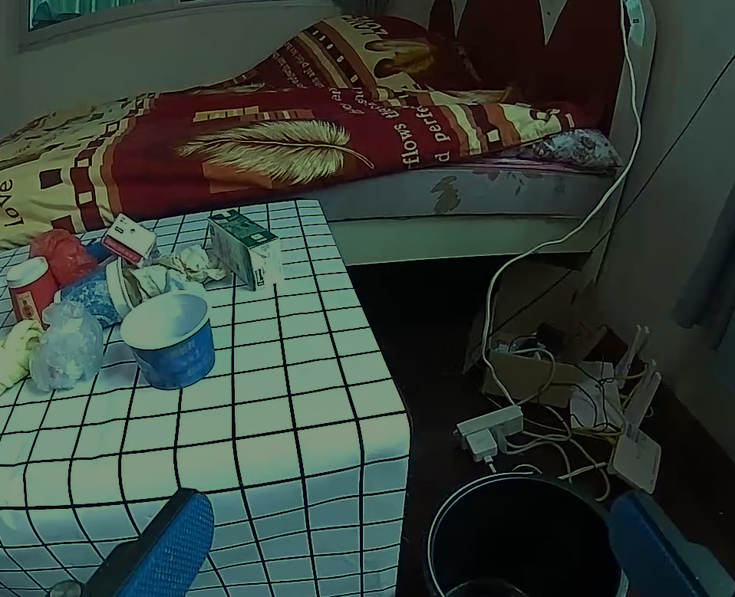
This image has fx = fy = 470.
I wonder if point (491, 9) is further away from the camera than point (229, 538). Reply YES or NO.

YES

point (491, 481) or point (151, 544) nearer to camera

point (151, 544)

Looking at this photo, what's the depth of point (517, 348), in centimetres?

108.8 cm

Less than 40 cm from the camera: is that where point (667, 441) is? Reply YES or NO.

NO

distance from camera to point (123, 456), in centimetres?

30.7 cm

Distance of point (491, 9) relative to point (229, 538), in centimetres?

173.0 cm

